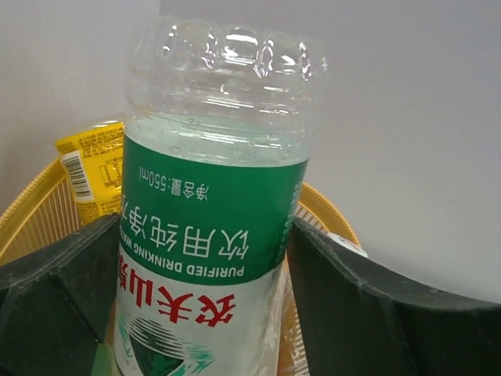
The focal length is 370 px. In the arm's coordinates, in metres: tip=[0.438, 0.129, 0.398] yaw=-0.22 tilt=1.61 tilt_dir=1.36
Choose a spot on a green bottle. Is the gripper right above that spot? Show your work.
Green bottle: pixel (211, 203)
Going straight down, the gripper lands at: (204, 222)
Offset right in the image ≈ -0.006 m
Offset up in the image ≈ -0.020 m, ignoring height (the point only appears above the landing spot because of the viewpoint)
Image right, in the arm's axes = (cos(yaw), sin(yaw)) = (cos(-0.22), sin(-0.22)) = (0.976, -0.218)
Image up, in the arm's axes = (-sin(yaw), cos(yaw)) = (0.218, 0.976)
Move = offset right · image right + offset up · image up = -0.006 · (0.976, -0.218) + (-0.020) · (0.218, 0.976) = (-0.010, -0.018) m
Target = tip + move = (0.438, 0.129) + (-0.010, -0.018) = (0.428, 0.111) m
Distance to move = √((-0.010)² + (-0.018)²) = 0.021 m
Lined up (within 0.02 m)? 0.021 ≥ 0.02, so no
